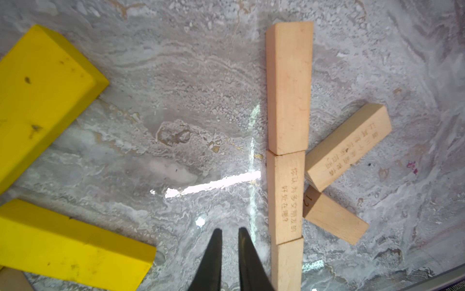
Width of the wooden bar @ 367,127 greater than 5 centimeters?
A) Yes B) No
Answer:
B) No
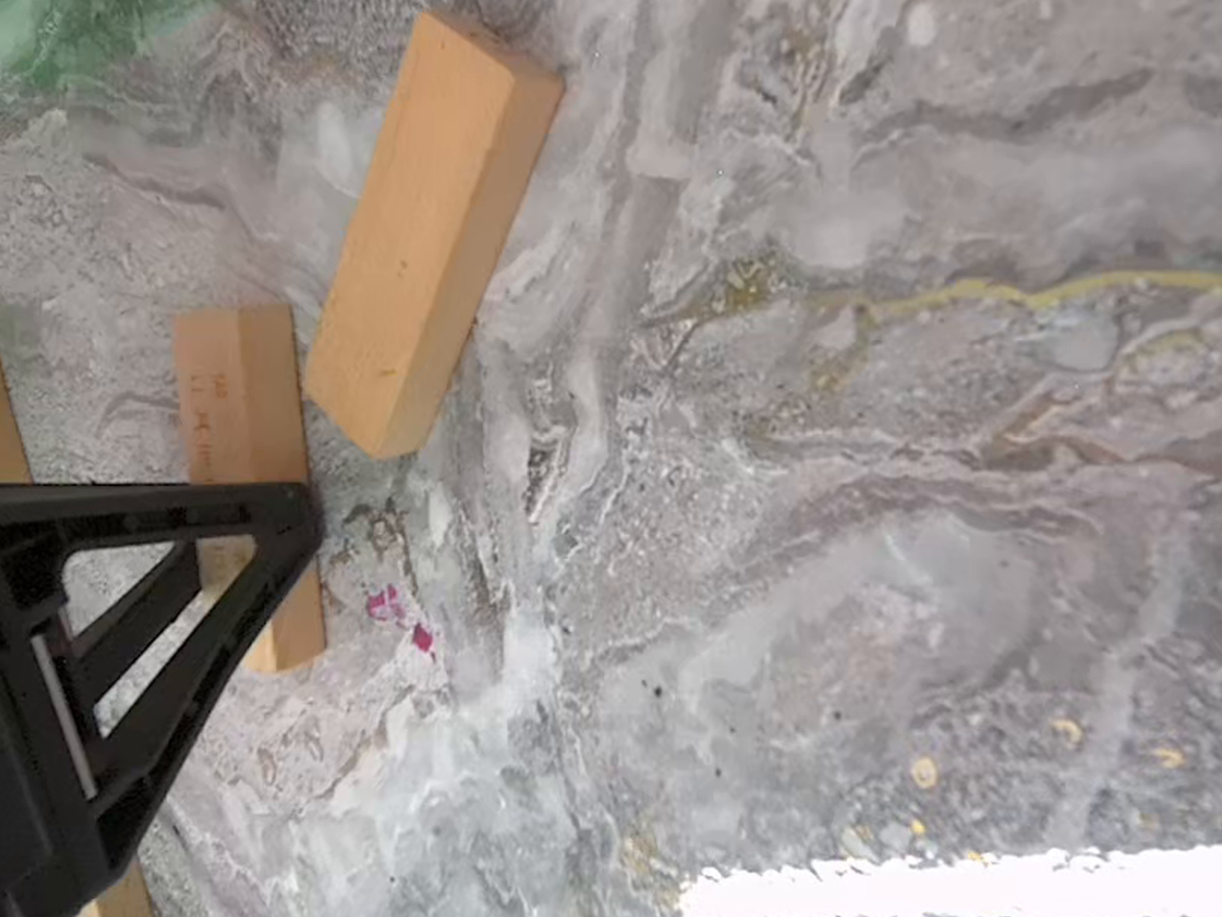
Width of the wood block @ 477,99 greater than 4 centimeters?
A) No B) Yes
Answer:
A) No
